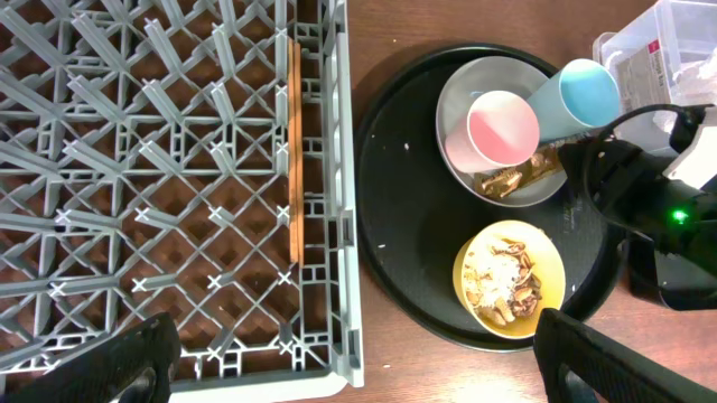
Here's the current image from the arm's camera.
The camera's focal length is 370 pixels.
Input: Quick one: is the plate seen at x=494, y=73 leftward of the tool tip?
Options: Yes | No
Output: No
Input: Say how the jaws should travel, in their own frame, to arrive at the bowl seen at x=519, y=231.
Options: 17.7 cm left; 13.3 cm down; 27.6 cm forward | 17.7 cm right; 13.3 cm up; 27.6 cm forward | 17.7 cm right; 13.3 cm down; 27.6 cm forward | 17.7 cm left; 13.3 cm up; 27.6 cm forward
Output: 17.7 cm right; 13.3 cm down; 27.6 cm forward
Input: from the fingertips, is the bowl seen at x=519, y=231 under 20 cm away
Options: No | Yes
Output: No
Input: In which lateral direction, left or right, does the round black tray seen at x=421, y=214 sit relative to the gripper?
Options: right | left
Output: right
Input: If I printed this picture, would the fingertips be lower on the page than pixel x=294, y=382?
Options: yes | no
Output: no
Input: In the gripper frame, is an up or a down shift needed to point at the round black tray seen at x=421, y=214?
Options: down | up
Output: down
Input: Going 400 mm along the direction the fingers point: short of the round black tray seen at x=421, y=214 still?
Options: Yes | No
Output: No
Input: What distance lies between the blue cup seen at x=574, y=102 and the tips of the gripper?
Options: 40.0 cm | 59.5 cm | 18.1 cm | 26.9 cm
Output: 40.0 cm
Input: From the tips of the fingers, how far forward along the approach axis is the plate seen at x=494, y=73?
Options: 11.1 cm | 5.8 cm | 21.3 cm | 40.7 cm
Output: 40.7 cm
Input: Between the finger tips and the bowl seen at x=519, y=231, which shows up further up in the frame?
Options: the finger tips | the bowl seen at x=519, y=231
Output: the bowl seen at x=519, y=231
